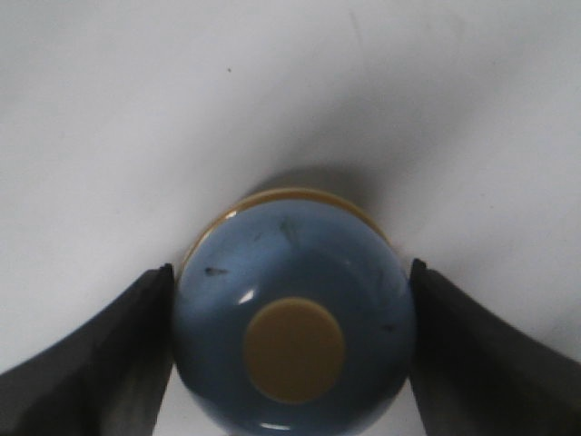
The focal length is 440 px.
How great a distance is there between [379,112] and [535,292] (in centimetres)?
7.6

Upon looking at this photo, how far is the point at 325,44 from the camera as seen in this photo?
0.149 metres

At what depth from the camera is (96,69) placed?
0.148 m

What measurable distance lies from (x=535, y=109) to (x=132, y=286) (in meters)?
0.134

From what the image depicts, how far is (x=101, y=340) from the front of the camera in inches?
3.18

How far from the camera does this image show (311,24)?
14.9 centimetres

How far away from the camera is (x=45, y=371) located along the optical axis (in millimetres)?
70

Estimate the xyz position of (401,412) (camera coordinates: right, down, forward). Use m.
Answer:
(0.035, 0.068, 0.141)

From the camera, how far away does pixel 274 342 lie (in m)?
0.086

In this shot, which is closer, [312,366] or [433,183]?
[312,366]

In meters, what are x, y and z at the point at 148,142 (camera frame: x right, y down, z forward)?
(-0.047, -0.018, 0.146)

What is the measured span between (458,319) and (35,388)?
0.074 metres

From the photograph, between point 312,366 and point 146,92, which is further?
point 146,92

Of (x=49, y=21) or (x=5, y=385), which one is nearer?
(x=5, y=385)

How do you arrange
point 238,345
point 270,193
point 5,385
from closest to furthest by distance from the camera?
point 5,385
point 238,345
point 270,193

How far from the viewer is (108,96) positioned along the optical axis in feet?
0.483

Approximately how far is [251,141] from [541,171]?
0.095 meters

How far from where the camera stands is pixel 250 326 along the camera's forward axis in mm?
87

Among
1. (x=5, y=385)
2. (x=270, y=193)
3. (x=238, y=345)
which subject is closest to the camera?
(x=5, y=385)

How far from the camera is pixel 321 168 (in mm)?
146

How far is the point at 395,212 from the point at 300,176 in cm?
3.3

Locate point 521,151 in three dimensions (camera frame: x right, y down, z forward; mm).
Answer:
(75, -15, 147)

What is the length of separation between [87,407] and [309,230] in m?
0.050
